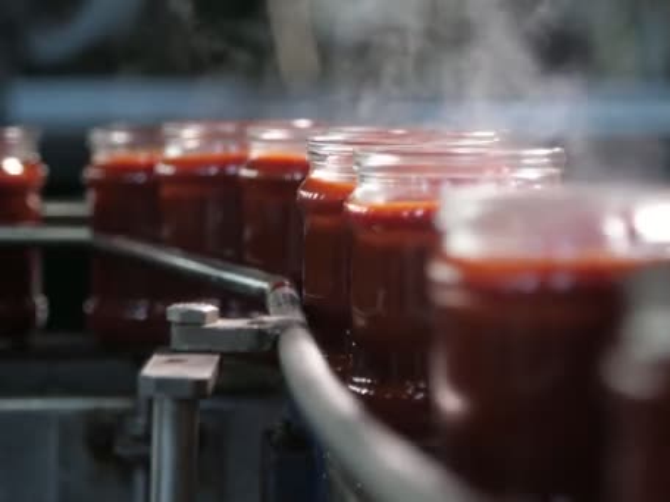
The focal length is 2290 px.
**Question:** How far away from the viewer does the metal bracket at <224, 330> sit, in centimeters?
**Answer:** 92.6 cm

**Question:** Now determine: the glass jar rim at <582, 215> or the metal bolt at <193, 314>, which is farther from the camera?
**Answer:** the metal bolt

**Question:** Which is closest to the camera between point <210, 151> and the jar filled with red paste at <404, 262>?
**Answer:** the jar filled with red paste at <404, 262>

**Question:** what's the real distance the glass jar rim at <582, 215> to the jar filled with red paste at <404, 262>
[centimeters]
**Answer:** 18.7 cm

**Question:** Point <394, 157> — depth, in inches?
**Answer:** 34.3 in

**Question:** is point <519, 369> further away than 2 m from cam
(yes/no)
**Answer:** no

